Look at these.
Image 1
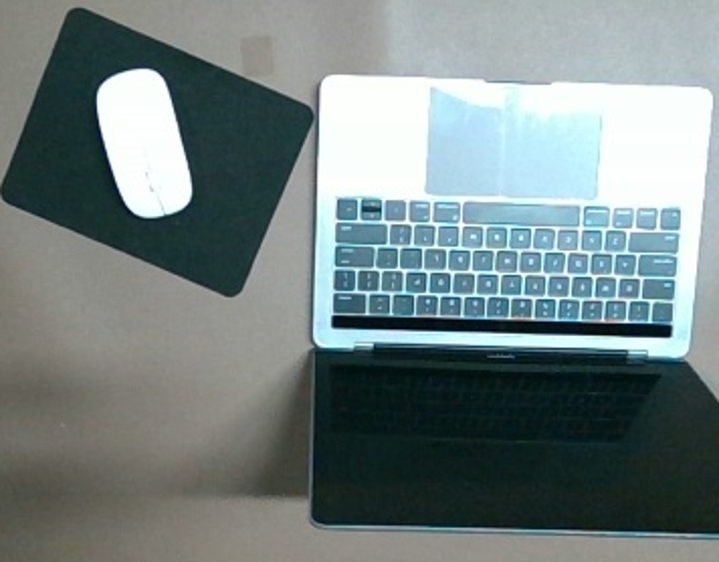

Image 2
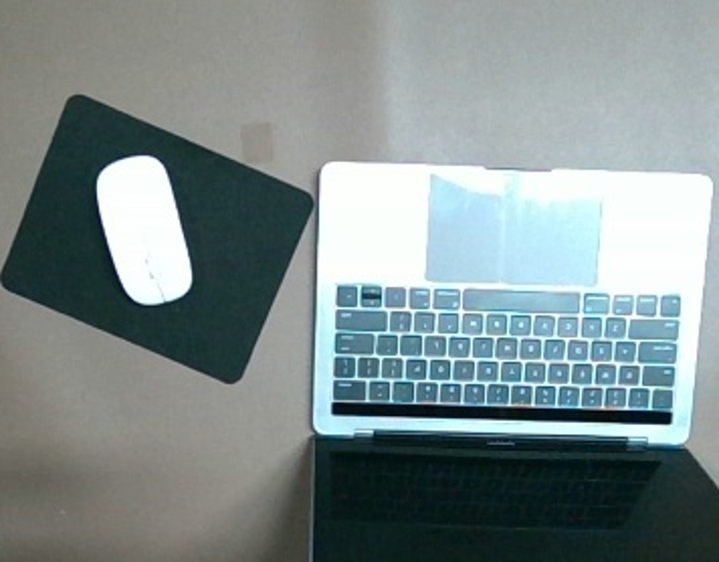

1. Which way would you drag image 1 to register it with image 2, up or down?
down
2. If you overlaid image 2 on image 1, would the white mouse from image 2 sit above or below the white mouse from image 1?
below
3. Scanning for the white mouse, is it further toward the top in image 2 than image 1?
no
